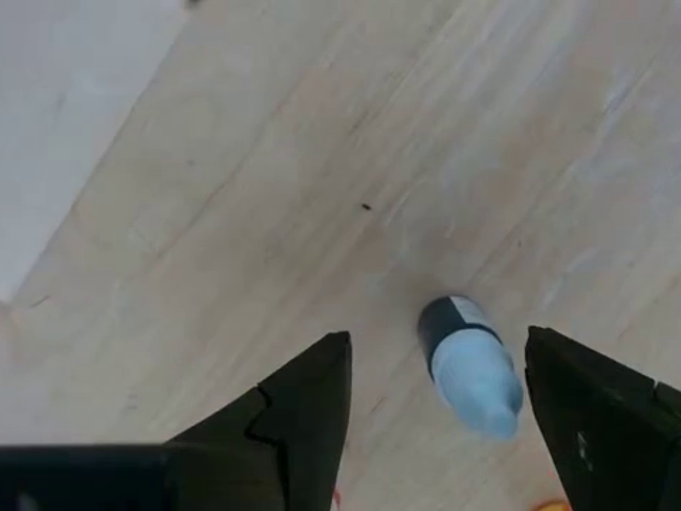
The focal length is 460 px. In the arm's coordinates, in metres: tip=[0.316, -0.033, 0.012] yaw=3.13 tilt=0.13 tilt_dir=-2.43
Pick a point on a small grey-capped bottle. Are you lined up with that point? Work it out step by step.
Small grey-capped bottle: at (468, 361)
Where the gripper would land: (435, 340)
Offset right in the image ≈ 0.005 m
Offset up in the image ≈ 0.001 m
Image right, in the arm's axes = (cos(yaw), sin(yaw)) = (cos(3.13), sin(3.13)) = (-1.000, 0.012)
Image up, in the arm's axes = (-sin(yaw), cos(yaw)) = (-0.012, -1.000)
Move = offset right * image right + offset up * image up = 0.005 * (-1.000, 0.012) + 0.001 * (-0.012, -1.000) = (-0.005, -0.001) m
Target = tip + move = (0.316, -0.033) + (-0.005, -0.001) = (0.311, -0.034) m
Distance to move = sqrt((-0.005)^2 + (-0.001)^2) = 0.005 m
Lined up (within 0.02 m)? 0.005 < 0.02, so yes
